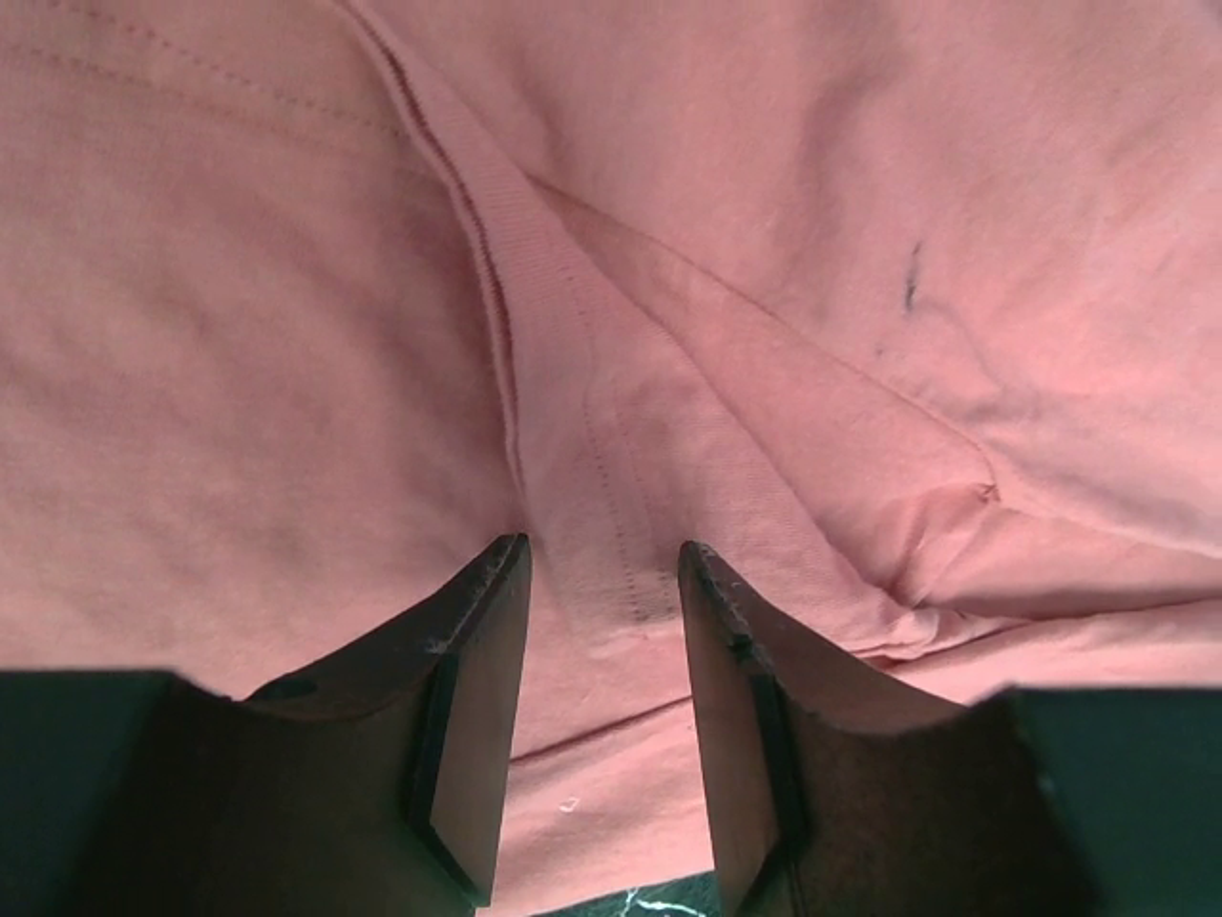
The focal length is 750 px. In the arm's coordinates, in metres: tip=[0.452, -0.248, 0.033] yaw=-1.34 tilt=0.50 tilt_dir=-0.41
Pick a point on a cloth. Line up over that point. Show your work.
Cloth: at (833, 291)
Going straight down, the gripper lands at: (596, 547)
Error right in the picture ~ 0.049 m
Error up in the picture ~ 0.049 m
Picture right, in the arm's axes = (cos(yaw), sin(yaw)) = (cos(-1.34), sin(-1.34)) = (0.229, -0.973)
Picture up, in the arm's axes = (-sin(yaw), cos(yaw)) = (0.973, 0.229)
Move = error right * picture right + error up * picture up = 0.049 * (0.229, -0.973) + 0.049 * (0.973, 0.229) = (0.059, -0.036) m
Goal = tip + move = (0.452, -0.248) + (0.059, -0.036) = (0.511, -0.284) m
Length of the move = sqrt(0.059**2 + (-0.036)**2) = 0.069 m
Lined up already (within 0.02 m)? 0.069 >= 0.02, so no
